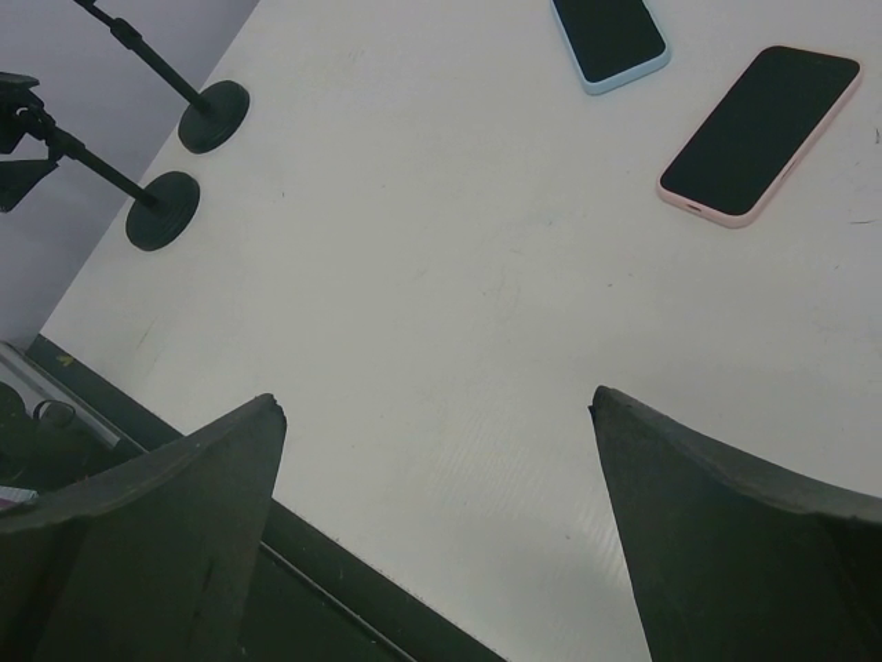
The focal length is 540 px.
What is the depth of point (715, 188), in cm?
37.9
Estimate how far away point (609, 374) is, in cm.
36.8
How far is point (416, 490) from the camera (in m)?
0.394
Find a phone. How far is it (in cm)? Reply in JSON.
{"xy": [731, 168], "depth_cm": 38.0}
